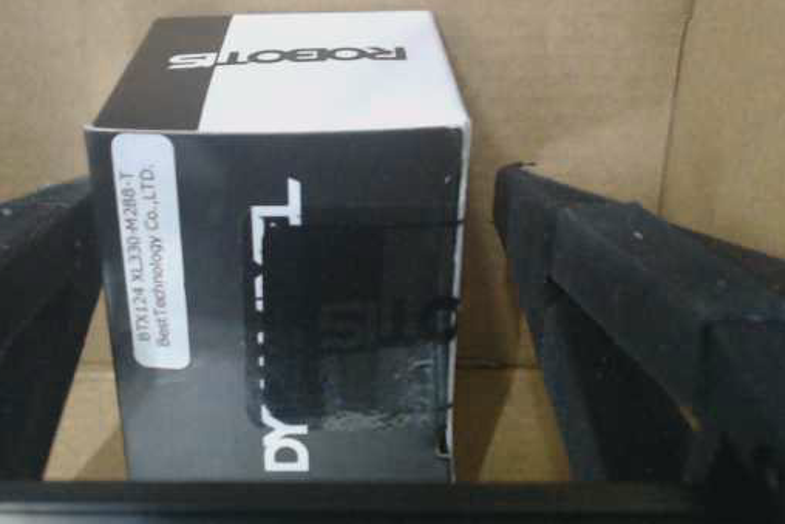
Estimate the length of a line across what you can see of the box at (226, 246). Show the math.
True size ≈ 4.6 cm
Endpoints: (101, 246), (459, 246)
Size in the image = 459 − 101 = 358 px
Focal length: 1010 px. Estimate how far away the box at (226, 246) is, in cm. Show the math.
Depth = focal length × true size / size in the image = 1010 × 4.6 / 358 = 13.0 cm
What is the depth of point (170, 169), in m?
0.12
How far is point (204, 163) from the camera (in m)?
0.12
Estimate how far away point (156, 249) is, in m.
0.13
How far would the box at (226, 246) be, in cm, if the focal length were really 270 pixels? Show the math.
Depth = focal length × true size / size in the image = 270 × 4.6 / 358 = 3.5 cm
